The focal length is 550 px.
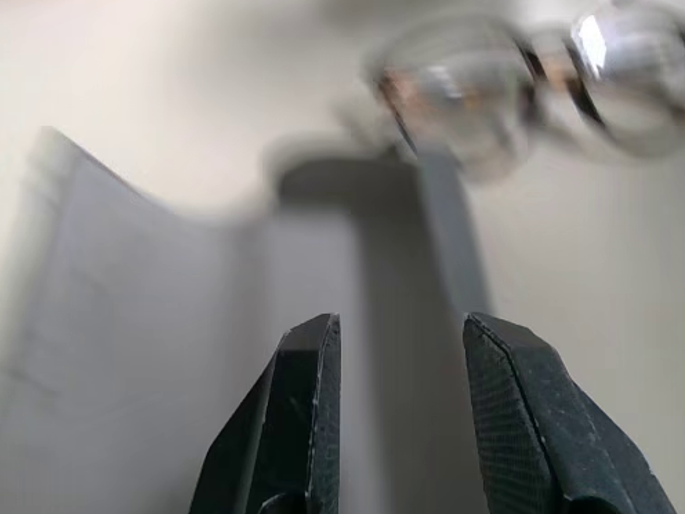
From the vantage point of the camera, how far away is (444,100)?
20.5 centimetres

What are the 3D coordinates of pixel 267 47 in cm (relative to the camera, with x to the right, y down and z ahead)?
(-3.1, -8.5, 22.6)

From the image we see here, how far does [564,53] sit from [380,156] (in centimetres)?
9.3

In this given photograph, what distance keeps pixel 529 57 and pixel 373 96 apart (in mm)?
66

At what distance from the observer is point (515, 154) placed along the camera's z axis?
191mm

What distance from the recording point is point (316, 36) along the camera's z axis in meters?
0.229

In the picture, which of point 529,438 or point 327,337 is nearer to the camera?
point 529,438

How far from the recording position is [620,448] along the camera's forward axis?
62 mm

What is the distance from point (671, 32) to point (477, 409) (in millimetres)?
212

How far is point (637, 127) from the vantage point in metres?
0.197

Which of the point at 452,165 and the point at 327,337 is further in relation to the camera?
the point at 452,165

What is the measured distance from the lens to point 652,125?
197mm

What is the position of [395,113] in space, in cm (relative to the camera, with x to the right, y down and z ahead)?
(1.9, -5.2, 20.1)

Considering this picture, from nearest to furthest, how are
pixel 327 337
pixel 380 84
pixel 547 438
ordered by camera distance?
pixel 547 438 < pixel 327 337 < pixel 380 84

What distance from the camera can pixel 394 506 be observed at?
119 millimetres

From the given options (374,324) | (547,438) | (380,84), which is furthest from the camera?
(380,84)

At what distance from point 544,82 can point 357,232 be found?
101mm

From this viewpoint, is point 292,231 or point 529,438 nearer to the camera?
point 529,438

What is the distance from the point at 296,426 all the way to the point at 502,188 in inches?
5.38

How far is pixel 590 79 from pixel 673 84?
3.2 cm

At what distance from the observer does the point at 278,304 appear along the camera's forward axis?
15.9 centimetres

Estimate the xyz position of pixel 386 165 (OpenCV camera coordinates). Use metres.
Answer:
(0.015, -0.031, 0.188)

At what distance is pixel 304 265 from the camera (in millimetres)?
165
